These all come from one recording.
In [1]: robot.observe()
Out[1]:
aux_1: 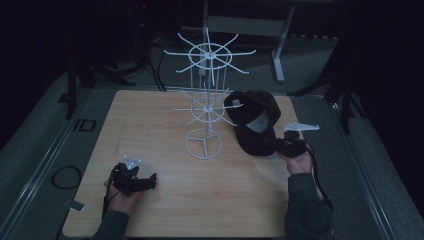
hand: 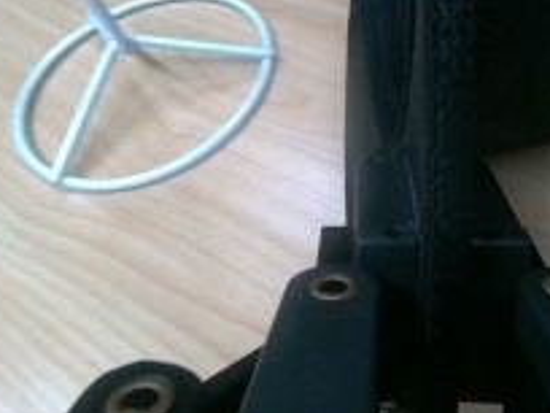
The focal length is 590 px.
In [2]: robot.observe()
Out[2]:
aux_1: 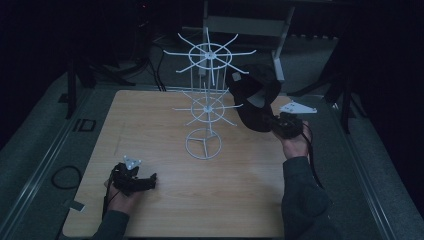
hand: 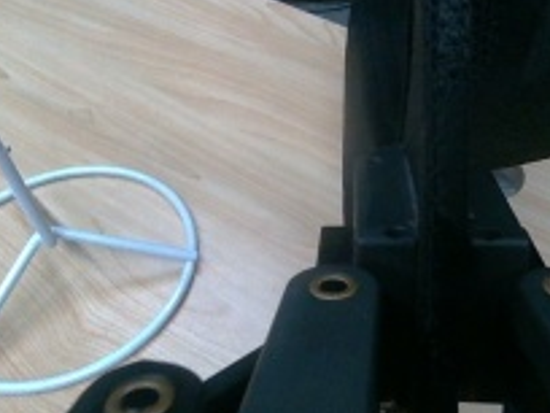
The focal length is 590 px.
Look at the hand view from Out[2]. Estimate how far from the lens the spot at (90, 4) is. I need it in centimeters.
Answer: 50.1
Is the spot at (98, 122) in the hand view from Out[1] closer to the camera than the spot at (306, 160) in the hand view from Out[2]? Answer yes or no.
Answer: Yes.
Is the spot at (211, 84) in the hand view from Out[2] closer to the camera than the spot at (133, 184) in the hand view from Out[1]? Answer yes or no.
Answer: No.
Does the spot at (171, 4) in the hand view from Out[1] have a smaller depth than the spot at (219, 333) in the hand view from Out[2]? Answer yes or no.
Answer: No.
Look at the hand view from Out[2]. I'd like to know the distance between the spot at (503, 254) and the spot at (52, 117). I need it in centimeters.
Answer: 38.1
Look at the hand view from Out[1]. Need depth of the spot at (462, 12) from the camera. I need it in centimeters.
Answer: 6.3
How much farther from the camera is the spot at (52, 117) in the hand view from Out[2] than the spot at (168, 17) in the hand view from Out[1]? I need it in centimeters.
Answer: 6.6
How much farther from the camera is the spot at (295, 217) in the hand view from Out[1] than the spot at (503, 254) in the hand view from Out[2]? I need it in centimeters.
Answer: 16.5
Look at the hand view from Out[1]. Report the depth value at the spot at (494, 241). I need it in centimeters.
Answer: 7.6
